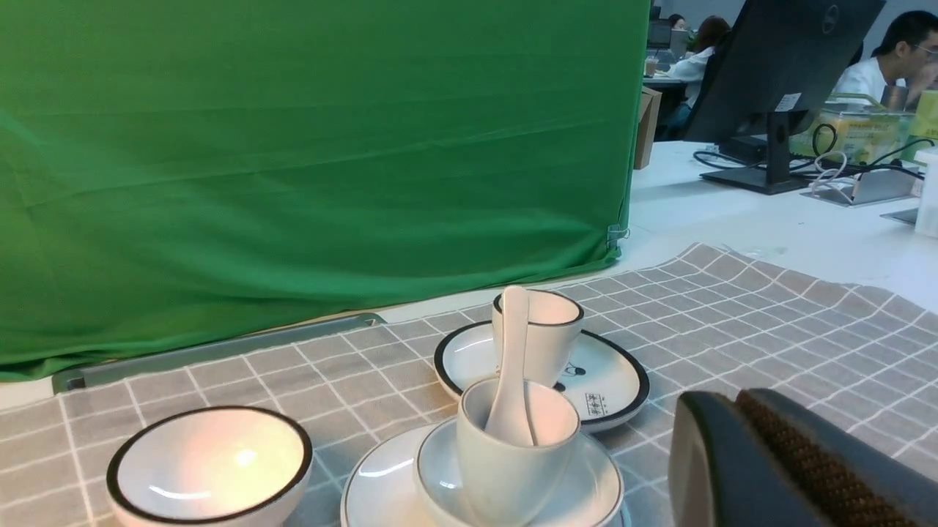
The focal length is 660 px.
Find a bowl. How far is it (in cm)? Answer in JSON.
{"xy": [209, 469], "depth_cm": 42.3}
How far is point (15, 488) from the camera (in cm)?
43.1
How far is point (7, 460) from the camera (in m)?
0.46
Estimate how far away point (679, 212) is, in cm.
121.3
